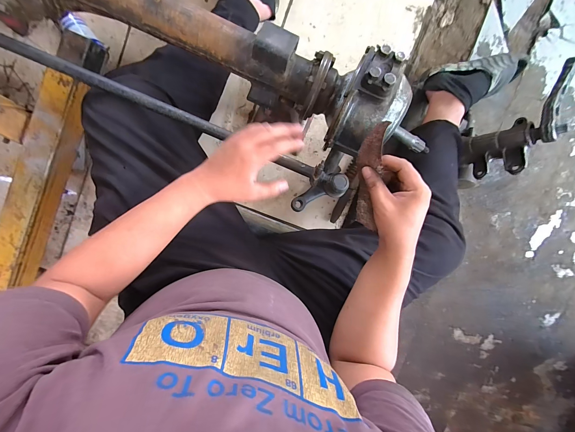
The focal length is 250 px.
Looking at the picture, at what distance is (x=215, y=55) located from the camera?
0.451 metres

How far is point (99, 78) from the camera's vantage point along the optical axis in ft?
1.390

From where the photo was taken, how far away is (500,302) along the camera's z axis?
0.855 metres

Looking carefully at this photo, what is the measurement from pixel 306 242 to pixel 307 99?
0.280 m

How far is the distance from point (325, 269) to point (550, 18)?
0.999m

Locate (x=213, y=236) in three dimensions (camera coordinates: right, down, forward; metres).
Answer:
(-0.131, 0.037, 0.449)

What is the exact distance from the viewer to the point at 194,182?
0.377 m

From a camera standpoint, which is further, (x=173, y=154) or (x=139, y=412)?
(x=173, y=154)

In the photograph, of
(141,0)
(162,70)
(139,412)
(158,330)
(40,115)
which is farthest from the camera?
(40,115)

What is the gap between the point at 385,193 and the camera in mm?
360

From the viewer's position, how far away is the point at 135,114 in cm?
45.7

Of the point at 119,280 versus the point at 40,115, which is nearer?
the point at 119,280

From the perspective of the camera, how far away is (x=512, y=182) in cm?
84.6

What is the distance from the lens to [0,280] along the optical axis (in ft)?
1.981

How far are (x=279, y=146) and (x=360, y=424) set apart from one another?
0.349 m

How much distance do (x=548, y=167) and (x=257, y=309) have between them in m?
1.026

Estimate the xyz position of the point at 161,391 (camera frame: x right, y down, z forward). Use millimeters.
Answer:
(-100, 139, 201)

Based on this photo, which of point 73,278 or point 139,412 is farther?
point 73,278

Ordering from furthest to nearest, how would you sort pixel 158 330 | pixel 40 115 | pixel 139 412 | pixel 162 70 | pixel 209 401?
pixel 40 115
pixel 162 70
pixel 158 330
pixel 209 401
pixel 139 412

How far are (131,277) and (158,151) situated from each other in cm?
22.9

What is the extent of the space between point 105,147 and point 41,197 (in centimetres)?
32.0

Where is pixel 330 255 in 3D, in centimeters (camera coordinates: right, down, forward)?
(8.9, 8.2, 52.4)

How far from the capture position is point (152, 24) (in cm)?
43.0
